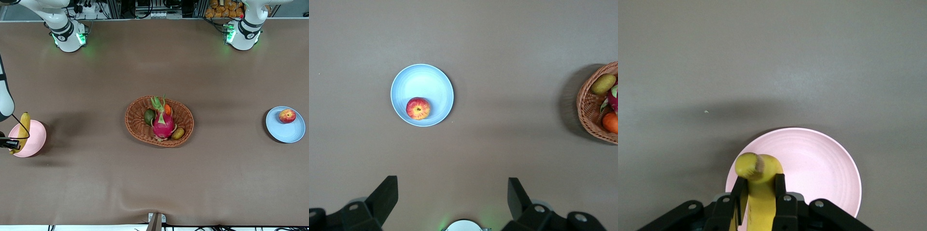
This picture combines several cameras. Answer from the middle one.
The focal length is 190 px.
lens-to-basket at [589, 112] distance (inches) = 24.3
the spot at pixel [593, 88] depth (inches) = 22.2
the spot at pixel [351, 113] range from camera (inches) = 24.7
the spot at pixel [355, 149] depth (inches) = 25.8
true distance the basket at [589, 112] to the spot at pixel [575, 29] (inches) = 10.7
